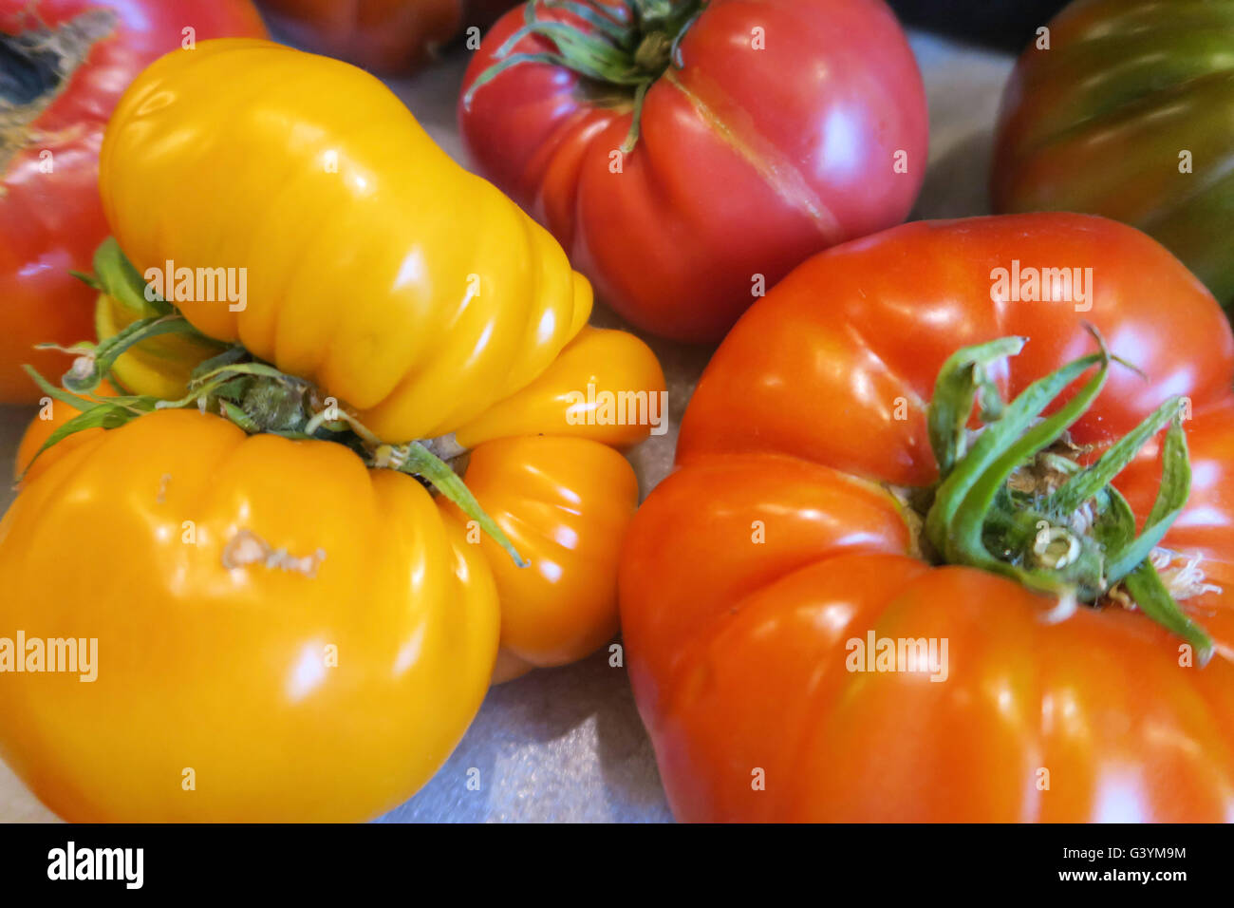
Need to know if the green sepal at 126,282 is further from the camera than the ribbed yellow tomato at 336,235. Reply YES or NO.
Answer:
YES.
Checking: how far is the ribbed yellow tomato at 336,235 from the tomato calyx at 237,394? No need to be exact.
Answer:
3cm.
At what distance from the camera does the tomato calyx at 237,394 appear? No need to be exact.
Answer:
16cm.
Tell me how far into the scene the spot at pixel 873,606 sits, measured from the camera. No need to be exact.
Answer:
14cm.
